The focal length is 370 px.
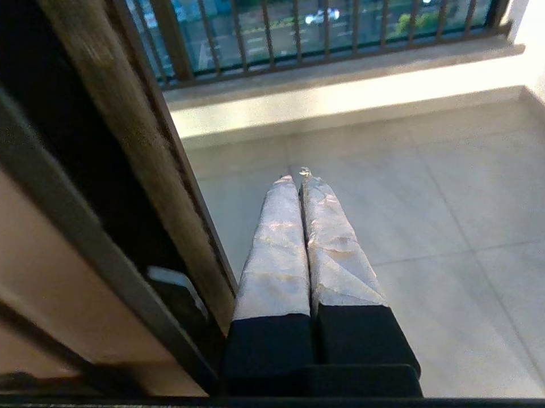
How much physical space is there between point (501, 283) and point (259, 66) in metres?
1.355

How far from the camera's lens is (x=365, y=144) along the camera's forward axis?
1711mm

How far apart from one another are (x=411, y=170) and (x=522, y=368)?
82.4cm

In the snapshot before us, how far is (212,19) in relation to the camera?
5.390 feet

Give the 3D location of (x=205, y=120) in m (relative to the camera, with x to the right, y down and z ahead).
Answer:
(-0.327, -0.401, 1.752)

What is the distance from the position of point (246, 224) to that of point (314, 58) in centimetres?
85.6

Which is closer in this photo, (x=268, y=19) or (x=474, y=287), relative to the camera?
(x=474, y=287)

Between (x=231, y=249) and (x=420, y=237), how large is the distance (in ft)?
2.318

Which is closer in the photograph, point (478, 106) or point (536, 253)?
point (536, 253)

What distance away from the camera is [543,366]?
3.398ft

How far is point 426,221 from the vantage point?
1402 millimetres

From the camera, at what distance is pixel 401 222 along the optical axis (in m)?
1.412

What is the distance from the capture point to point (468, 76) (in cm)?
169.5

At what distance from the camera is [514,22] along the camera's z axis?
5.641 feet

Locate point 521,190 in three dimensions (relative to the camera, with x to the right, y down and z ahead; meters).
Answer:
(0.971, -0.055, 1.441)

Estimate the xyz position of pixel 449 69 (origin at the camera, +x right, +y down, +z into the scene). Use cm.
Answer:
(79.8, -60.7, 166.4)

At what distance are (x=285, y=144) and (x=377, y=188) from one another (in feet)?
1.634

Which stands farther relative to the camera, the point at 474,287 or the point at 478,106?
the point at 478,106

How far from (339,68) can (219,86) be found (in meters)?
0.557

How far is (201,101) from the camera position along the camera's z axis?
166.8 centimetres

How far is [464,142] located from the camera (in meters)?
1.648
